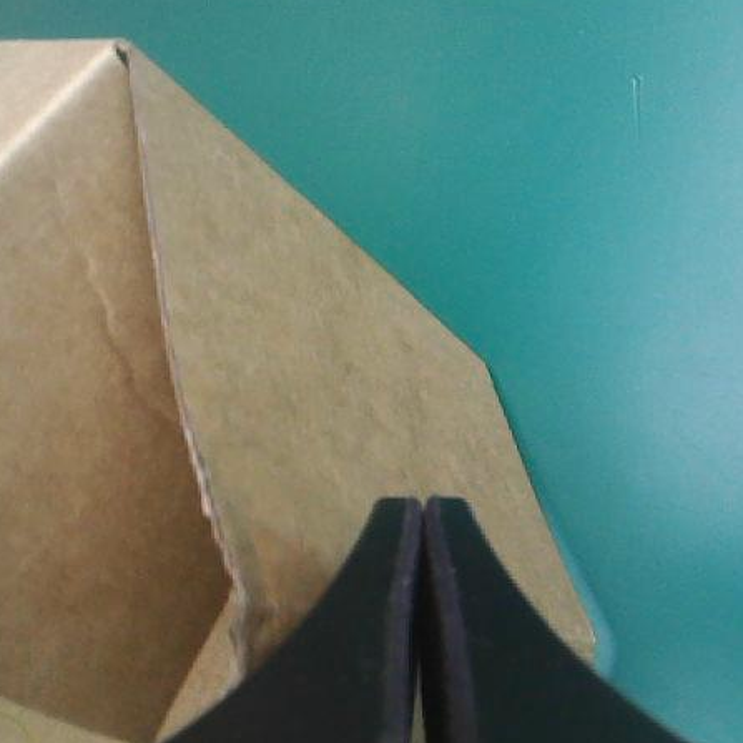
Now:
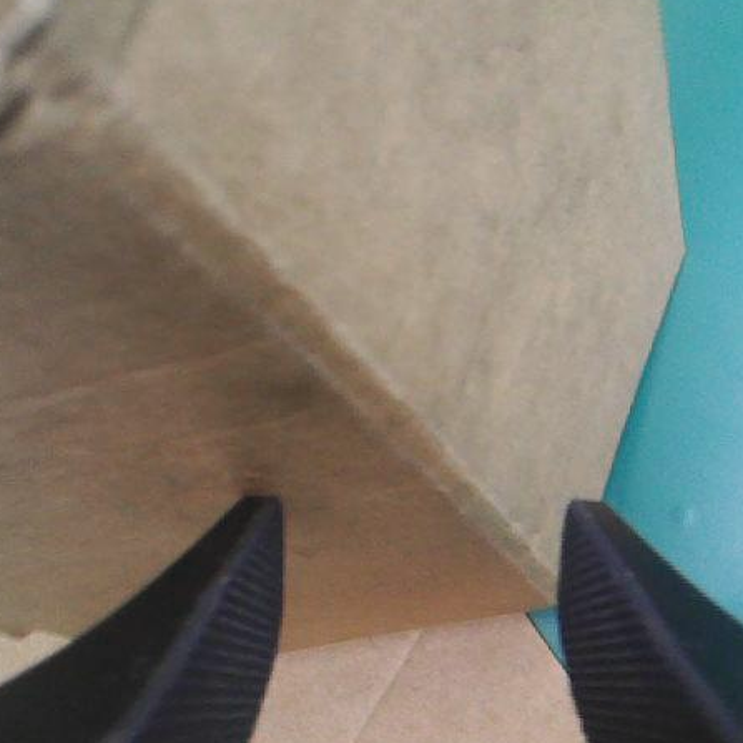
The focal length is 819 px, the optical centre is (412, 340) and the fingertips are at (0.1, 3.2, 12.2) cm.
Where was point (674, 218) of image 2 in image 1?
[466, 353]
